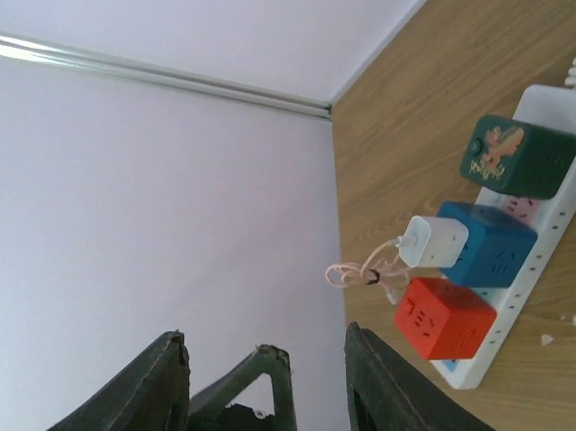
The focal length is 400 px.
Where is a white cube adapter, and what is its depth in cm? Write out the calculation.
Position in the image: (433, 242)
Endpoints: (401, 240), (464, 244)
Size in the image = sqrt((464 - 401)^2 + (244 - 240)^2) = 63 px
Actual size: about 5.5 cm
Depth = focal length * actual size / size in the image = 400 * 5.5 / 63 = 34.9 cm
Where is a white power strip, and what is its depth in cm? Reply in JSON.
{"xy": [560, 109], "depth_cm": 32.8}
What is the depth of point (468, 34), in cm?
47.6
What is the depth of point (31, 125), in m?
0.65
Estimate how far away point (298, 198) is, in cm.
77.5
